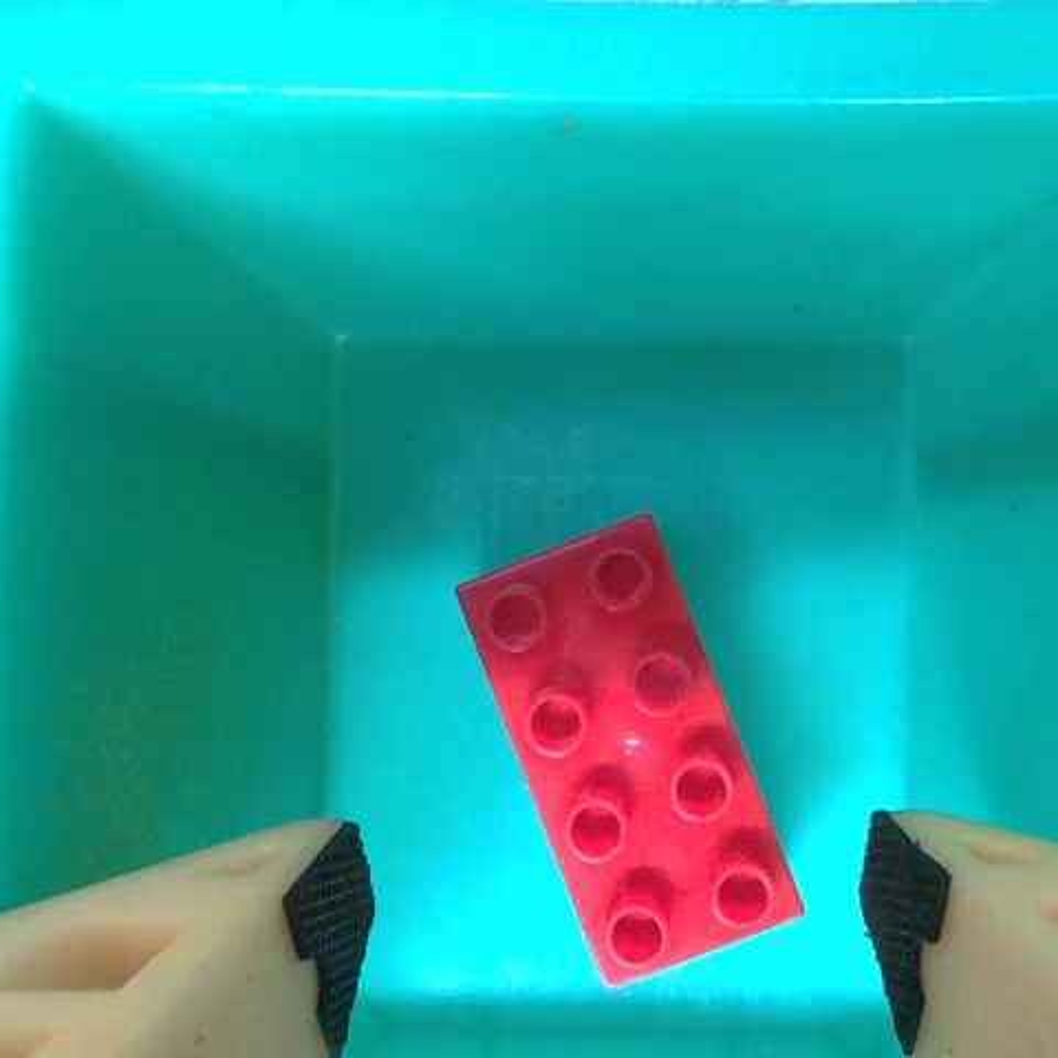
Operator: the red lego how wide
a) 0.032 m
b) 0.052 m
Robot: a) 0.032 m
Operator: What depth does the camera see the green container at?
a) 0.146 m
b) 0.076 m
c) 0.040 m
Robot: a) 0.146 m
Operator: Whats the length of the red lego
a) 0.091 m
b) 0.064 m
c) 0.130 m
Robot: b) 0.064 m
